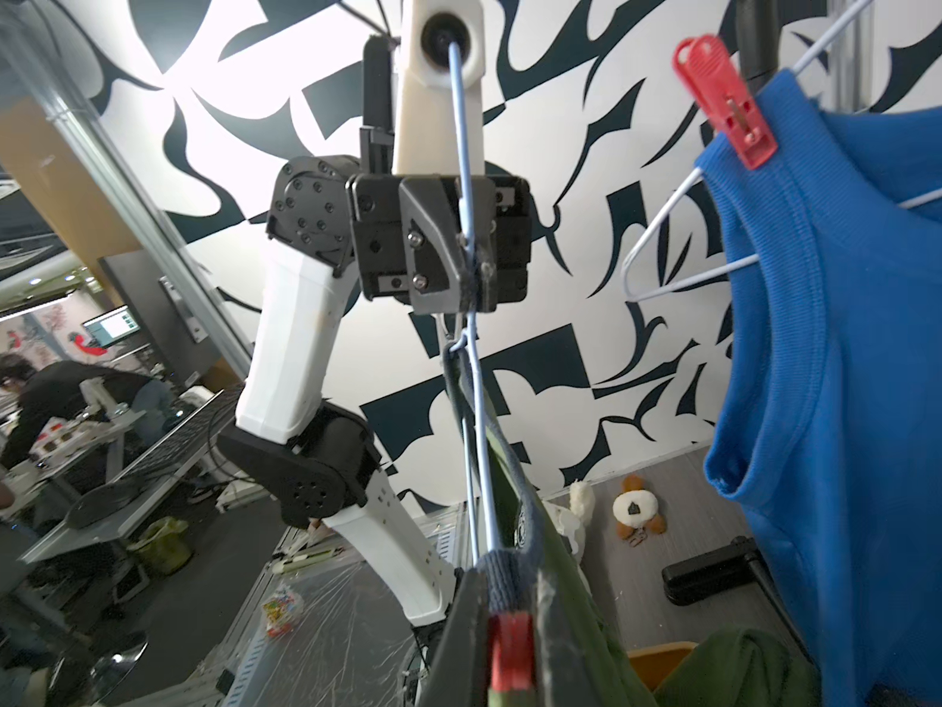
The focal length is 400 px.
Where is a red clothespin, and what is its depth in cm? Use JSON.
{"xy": [702, 63], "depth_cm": 15.7}
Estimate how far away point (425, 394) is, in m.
0.761
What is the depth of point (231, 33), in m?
0.518
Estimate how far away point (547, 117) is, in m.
0.579
